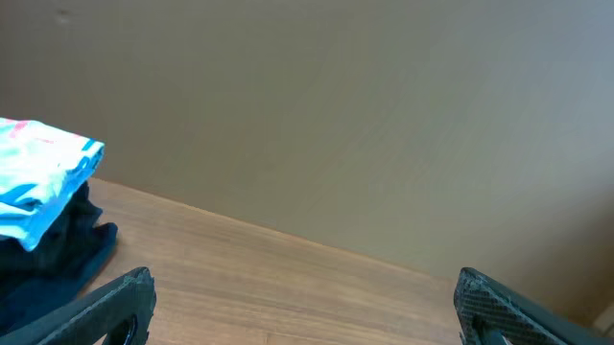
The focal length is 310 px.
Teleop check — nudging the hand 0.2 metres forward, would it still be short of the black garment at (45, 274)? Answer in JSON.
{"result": false}
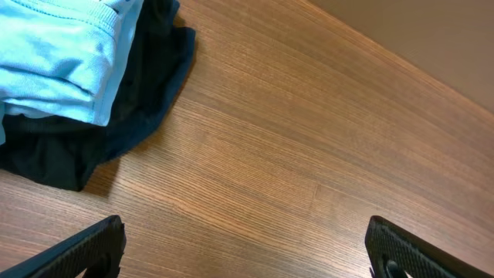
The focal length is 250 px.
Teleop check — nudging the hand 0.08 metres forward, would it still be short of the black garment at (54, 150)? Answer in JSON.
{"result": true}
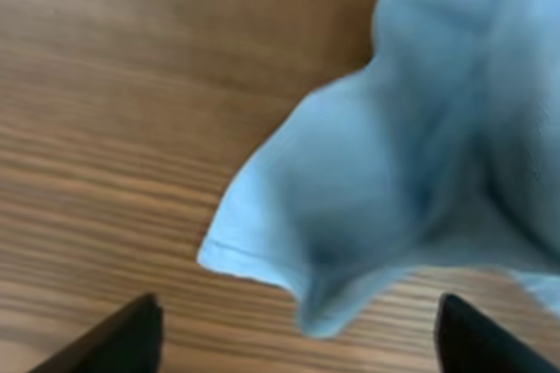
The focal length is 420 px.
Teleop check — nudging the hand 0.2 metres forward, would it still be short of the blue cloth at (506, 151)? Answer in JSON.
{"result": false}
